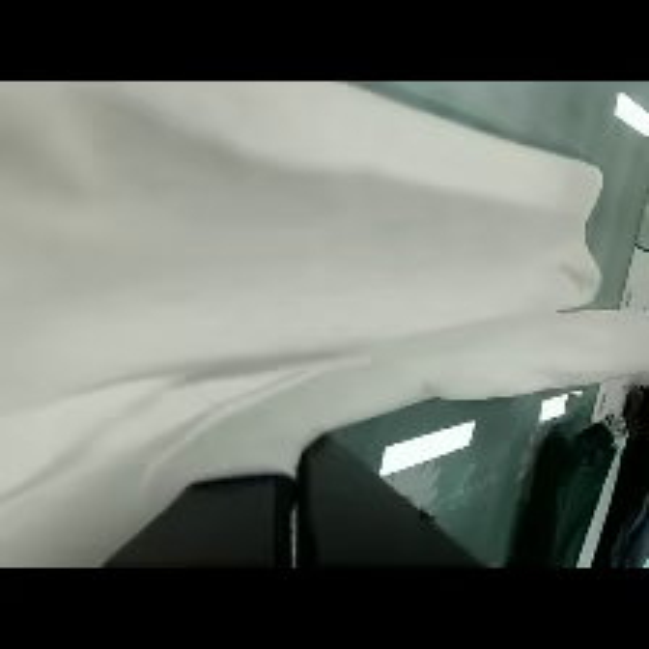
Operator: is the camera less than 1000 mm away from the surface at [630, 137]
Return a boolean.
Robot: True
Operator: What's the camera depth reading for the surface at [380, 424]?
Robot: Somewhere near 463 mm.
Operator: Which object lies further away from the lens, the surface at [644, 149] or the surface at [482, 543]?
Robot: Probably the surface at [644, 149].
Operator: Depth of the surface at [627, 178] from the viewer?
Robot: 738 mm or so.
Operator: Please determine whether the surface at [438, 485] is closer to the camera than the surface at [479, 120]. Return a boolean.
Robot: False
